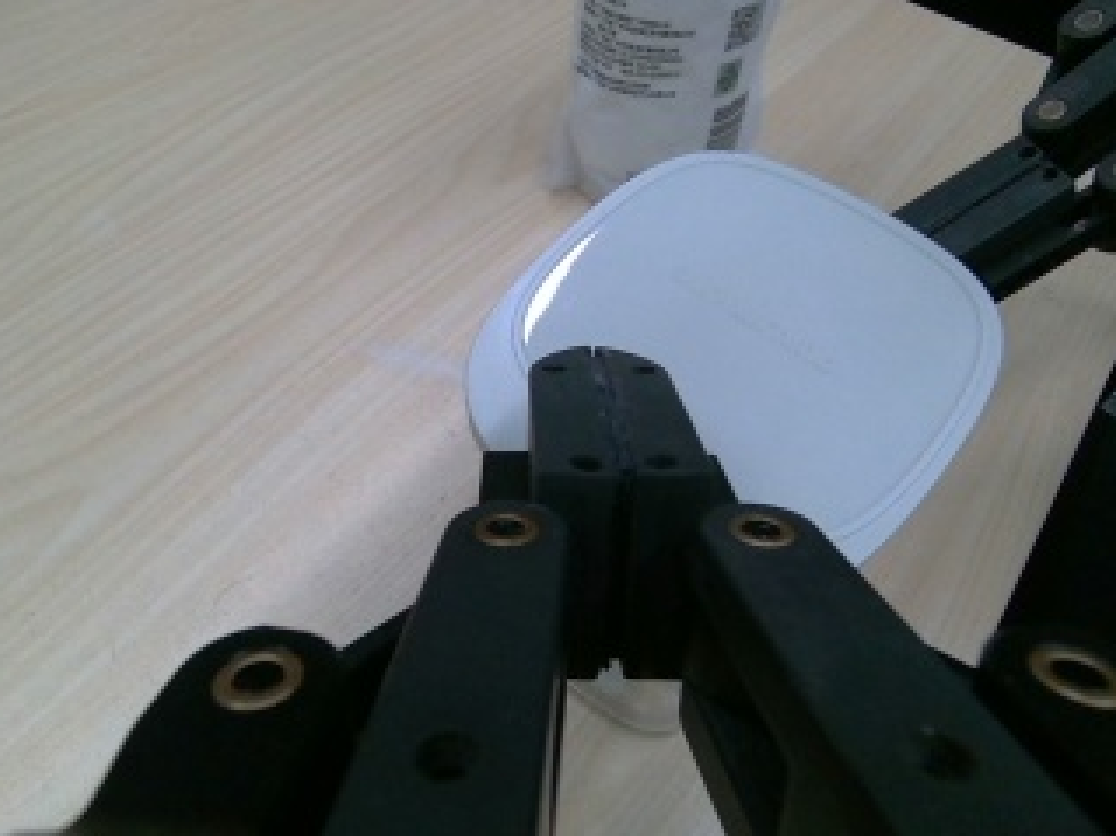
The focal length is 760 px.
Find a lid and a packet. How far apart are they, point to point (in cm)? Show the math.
Lid: at (729, 271), depth ≈ 13.4 cm
Packet: at (669, 54), depth ≈ 26.5 cm
Gap across the image ≈ 10.2 cm
Depth gap = 26.5 - 13.4 = 13.1 cm
Total distance = √(gap across the image² + depth gap²) = √(10.2² + 13.1²) = 16.6 cm
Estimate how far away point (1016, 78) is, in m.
0.416
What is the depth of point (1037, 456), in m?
0.267
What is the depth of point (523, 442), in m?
0.112
